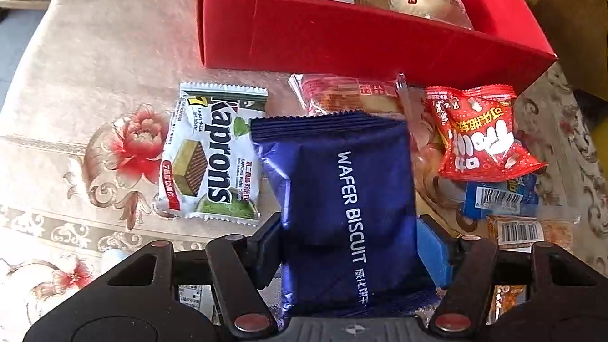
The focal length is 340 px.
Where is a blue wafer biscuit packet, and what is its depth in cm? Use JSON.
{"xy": [347, 201], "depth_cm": 13.9}
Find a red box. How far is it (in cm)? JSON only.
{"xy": [356, 37], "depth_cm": 21.9}
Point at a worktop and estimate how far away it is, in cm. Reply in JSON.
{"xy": [105, 51], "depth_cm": 20.3}
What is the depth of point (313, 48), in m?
0.224
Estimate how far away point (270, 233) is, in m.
0.123
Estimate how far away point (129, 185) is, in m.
0.170
